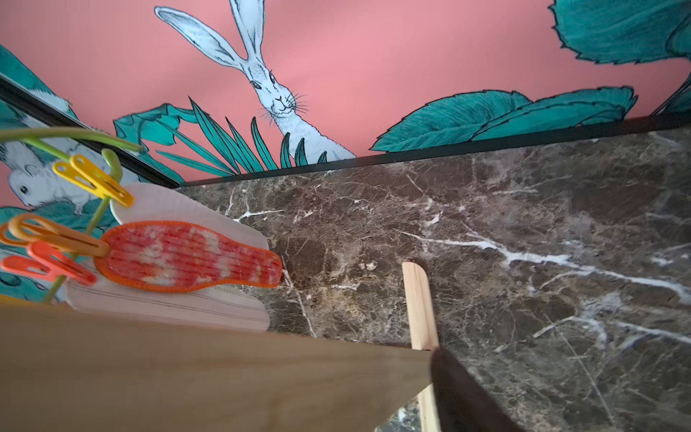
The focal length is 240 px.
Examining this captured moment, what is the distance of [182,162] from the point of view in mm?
634

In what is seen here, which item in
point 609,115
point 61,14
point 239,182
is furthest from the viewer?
point 239,182

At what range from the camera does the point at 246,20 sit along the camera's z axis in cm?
30.4

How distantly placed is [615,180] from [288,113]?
0.449 metres

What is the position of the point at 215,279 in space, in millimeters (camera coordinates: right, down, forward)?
(-151, 64, 288)

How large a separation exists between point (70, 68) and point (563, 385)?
820 millimetres

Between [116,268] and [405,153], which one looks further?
[405,153]

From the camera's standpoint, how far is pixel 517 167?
12.70 inches

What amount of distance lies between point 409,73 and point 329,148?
0.200 metres

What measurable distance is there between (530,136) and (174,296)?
1.612 ft

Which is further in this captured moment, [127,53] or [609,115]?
[127,53]

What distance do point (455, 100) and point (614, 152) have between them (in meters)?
0.188

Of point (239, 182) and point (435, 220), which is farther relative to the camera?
point (239, 182)

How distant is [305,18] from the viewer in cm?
28.9

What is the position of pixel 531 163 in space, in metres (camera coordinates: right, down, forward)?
(0.248, -0.071, 0.317)

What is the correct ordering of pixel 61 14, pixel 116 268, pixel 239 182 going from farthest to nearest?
pixel 239 182 > pixel 61 14 > pixel 116 268

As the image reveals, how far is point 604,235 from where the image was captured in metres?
0.257

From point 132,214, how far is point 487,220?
40.3 centimetres

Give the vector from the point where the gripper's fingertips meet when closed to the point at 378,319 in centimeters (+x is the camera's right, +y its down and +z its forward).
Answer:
(4.8, 7.0, 22.7)

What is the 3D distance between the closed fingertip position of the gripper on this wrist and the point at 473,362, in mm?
238

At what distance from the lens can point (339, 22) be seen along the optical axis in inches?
11.23

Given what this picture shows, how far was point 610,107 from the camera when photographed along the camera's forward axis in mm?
304

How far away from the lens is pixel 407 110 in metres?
0.370

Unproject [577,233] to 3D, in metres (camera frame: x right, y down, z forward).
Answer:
(0.261, 0.012, 0.268)

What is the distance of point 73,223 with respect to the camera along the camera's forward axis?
0.571 metres

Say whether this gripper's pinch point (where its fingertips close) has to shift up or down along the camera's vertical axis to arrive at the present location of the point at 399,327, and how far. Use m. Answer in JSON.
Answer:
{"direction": "down", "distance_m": 0.074}

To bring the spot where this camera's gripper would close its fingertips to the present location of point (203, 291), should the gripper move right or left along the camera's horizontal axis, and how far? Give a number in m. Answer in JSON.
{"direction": "left", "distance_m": 0.159}
